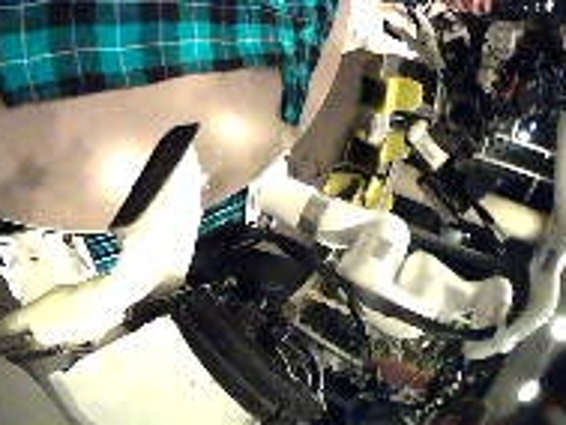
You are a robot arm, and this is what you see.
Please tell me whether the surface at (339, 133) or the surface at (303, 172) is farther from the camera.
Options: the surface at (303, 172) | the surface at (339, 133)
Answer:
the surface at (339, 133)
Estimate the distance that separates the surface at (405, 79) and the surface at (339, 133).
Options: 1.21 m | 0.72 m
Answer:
1.21 m
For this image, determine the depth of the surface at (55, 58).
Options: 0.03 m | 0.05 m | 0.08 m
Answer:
0.08 m
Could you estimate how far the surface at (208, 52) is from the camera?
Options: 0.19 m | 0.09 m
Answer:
0.19 m
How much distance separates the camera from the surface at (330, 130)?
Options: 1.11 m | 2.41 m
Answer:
2.41 m
